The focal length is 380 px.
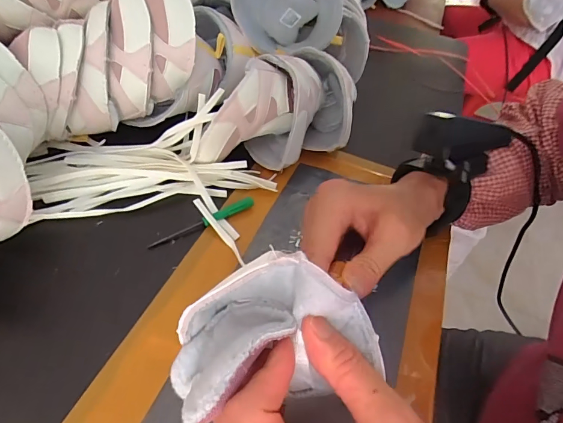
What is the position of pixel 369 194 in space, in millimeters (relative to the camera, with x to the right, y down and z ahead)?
(58, -11, 253)

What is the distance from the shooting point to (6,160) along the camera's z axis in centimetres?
26.4

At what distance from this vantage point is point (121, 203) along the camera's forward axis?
34.2 cm

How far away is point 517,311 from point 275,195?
3.609ft

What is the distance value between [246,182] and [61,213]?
0.16 metres

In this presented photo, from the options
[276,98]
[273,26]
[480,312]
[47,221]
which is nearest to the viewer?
[47,221]

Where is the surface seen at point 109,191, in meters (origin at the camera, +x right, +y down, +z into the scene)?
(-0.156, -0.018, 0.347)

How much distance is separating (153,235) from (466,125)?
0.26 meters

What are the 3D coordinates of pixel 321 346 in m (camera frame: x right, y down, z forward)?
(0.019, 0.063, 0.179)

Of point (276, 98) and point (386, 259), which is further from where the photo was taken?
point (276, 98)

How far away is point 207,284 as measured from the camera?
0.29m

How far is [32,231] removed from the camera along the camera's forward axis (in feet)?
1.04

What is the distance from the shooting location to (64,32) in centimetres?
33.0

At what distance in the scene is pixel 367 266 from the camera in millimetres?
232

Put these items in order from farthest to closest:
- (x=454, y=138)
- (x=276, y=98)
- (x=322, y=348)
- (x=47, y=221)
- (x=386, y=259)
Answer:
(x=276, y=98)
(x=47, y=221)
(x=454, y=138)
(x=386, y=259)
(x=322, y=348)

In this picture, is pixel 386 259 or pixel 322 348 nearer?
pixel 322 348

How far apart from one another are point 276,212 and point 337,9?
0.973 ft

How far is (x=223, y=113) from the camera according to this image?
0.34 meters

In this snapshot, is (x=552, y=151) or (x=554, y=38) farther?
(x=554, y=38)

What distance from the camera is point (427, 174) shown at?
300 millimetres

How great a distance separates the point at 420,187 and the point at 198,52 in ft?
0.89

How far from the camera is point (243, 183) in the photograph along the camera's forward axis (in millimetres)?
368

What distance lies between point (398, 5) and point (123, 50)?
1542mm
